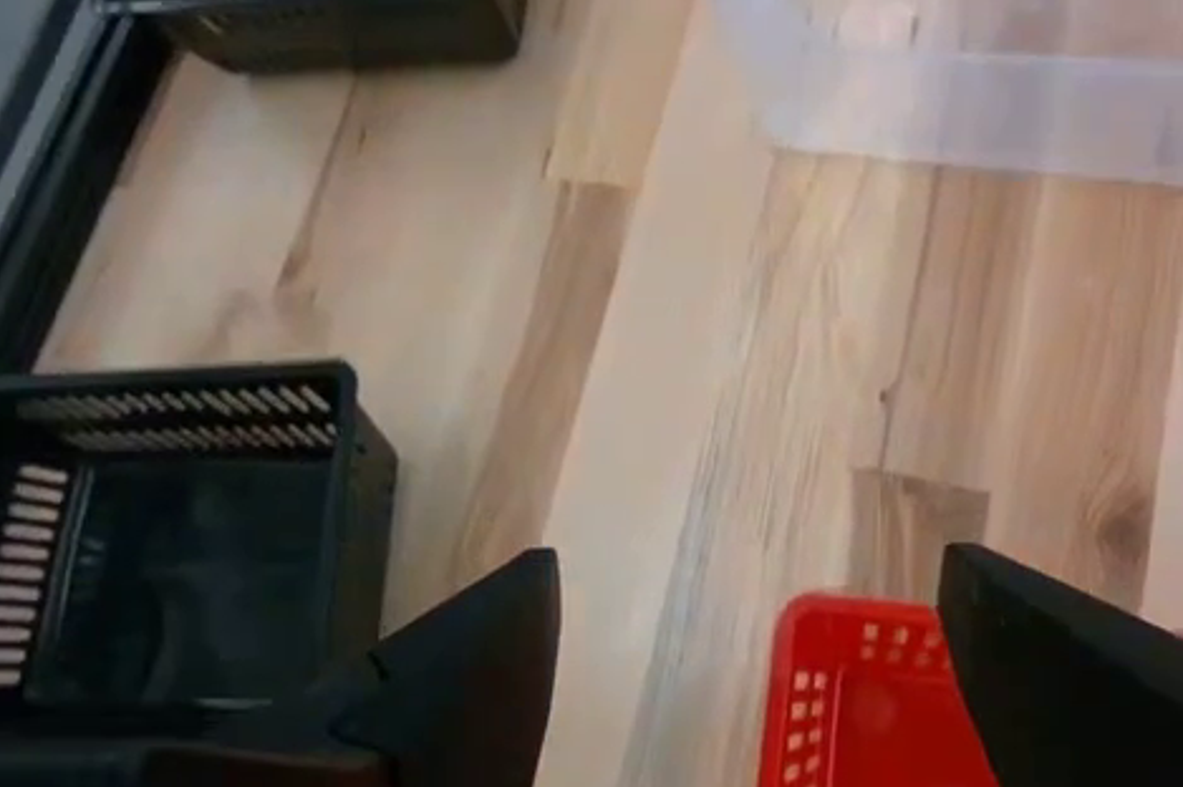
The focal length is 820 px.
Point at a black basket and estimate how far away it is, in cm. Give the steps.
Location: (258, 26)
Endpoints: (162, 26), (520, 26)
Size in pixels = 520 - 162 = 358 px
Real size ~ 13.0 cm
Distance from the camera = focal length * real size / size in pixels = 820 * 13.0 / 358 = 29.8 cm
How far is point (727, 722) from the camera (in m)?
0.235
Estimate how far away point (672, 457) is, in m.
0.258
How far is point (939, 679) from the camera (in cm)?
22.5
